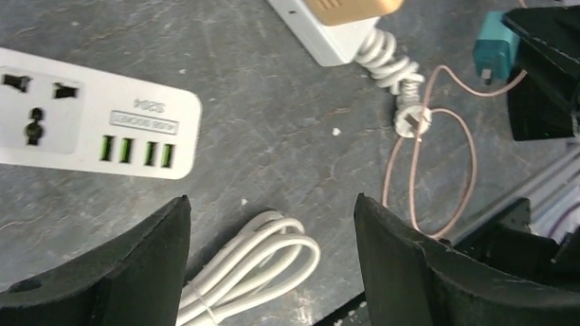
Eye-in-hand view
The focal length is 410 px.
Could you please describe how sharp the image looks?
The image is somewhat soft and blurry, with little fine detail.
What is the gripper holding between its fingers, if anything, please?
Nothing; the gripper looks empty
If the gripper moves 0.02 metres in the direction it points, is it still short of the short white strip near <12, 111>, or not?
Yep.
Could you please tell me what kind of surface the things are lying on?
A dark grey, speckled surface
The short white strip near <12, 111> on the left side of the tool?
Yep.
